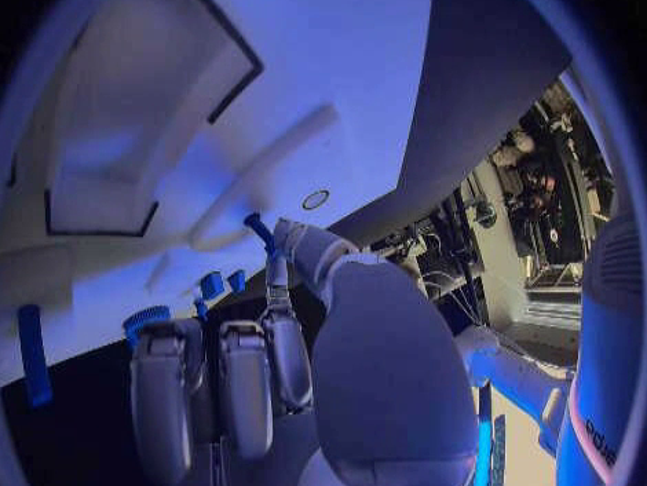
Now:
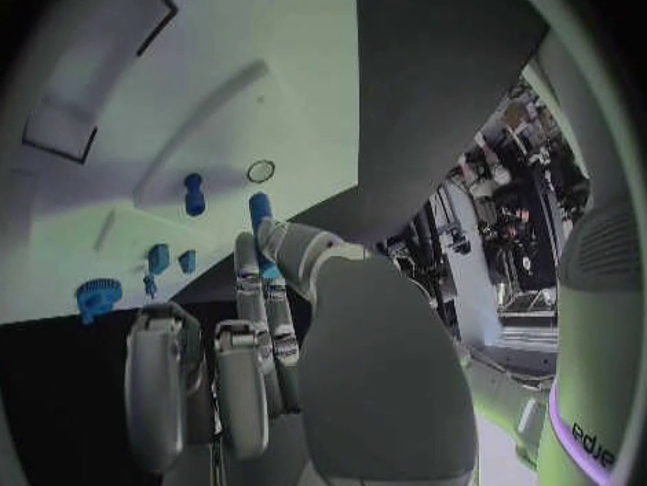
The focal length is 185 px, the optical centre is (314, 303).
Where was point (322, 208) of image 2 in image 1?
[362, 212]
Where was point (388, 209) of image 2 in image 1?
[420, 201]
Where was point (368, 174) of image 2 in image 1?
[407, 178]
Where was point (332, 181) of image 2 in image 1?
[374, 190]
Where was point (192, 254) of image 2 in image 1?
[241, 273]
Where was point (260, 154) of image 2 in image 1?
[317, 186]
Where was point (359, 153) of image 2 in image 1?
[402, 165]
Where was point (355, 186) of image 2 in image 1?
[394, 190]
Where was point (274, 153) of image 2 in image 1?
[329, 182]
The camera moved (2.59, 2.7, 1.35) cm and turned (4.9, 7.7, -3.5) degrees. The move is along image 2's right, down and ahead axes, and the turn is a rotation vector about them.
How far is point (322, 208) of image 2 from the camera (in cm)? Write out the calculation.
Same point in image 1: (362, 212)
Lens distortion: too large to triangulate
Estimated depth ≈ 23.3 cm
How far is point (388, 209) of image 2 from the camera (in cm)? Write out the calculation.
Same point in image 1: (420, 201)
Lens distortion: too large to triangulate
Estimated depth ≈ 33.0 cm
